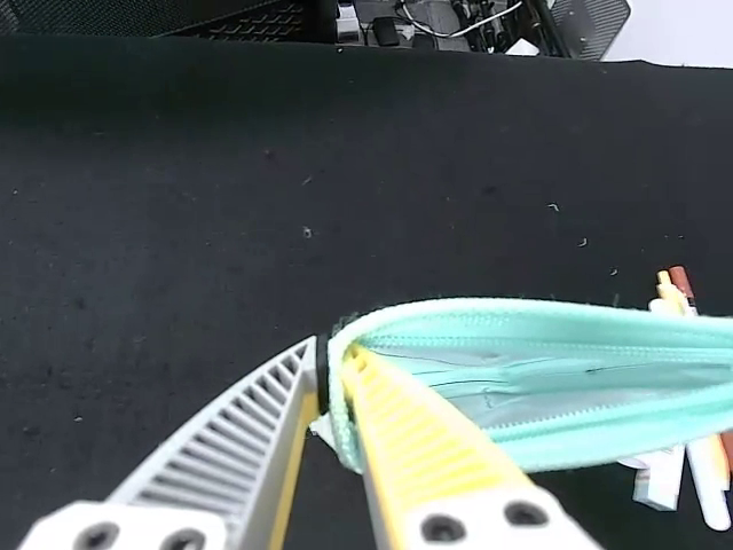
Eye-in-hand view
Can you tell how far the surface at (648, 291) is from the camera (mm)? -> 341 mm.
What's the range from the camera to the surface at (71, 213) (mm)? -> 314 mm.
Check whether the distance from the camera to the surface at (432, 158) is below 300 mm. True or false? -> False.
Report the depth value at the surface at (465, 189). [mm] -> 354 mm.
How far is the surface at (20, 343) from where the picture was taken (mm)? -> 284 mm.
